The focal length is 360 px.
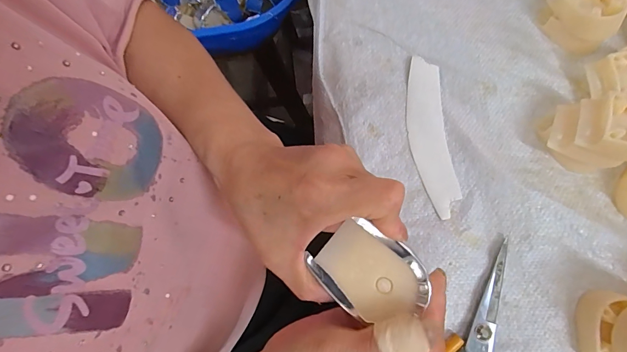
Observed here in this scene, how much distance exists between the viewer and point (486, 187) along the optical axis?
304 millimetres

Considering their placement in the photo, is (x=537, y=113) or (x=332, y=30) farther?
(x=332, y=30)

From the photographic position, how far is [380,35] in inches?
13.65

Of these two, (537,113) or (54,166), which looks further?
(537,113)

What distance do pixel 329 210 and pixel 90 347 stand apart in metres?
0.143

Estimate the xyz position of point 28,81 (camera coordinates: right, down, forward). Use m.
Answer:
(-0.132, -0.044, 0.178)

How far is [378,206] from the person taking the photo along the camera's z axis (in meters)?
0.173

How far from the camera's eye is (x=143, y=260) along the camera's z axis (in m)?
0.232

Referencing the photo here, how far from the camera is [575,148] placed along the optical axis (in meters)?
0.275

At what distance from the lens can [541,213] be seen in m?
0.288

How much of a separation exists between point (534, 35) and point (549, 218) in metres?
0.183

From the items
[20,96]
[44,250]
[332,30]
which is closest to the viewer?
[20,96]

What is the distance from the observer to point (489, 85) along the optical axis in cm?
32.2

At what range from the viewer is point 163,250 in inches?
9.65

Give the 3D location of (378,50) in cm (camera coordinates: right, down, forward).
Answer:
(6.5, -12.3, 34.6)

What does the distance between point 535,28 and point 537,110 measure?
9.2cm

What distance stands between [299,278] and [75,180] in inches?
4.98

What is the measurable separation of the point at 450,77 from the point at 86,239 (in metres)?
0.311

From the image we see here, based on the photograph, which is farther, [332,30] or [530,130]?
[332,30]

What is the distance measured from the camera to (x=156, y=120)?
0.236 m

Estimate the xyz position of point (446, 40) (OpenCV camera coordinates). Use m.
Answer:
(0.130, -0.131, 0.334)

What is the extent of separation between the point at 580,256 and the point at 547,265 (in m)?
0.029

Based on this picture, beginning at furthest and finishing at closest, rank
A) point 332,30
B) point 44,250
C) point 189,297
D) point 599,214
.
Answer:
point 332,30, point 599,214, point 189,297, point 44,250
